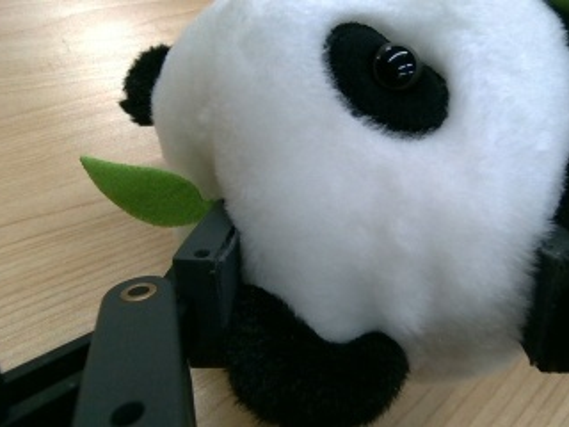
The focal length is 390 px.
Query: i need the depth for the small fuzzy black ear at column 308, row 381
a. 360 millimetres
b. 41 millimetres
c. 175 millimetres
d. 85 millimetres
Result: d.
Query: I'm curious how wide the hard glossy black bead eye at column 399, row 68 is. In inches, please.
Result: 0.4 inches.
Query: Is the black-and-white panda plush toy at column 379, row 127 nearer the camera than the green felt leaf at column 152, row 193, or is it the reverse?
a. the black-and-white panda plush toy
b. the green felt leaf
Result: a.
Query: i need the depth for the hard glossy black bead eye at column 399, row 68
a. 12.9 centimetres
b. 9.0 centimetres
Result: b.
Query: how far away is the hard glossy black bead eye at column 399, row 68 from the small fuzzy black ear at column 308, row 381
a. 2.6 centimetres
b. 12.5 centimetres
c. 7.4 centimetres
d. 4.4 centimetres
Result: c.
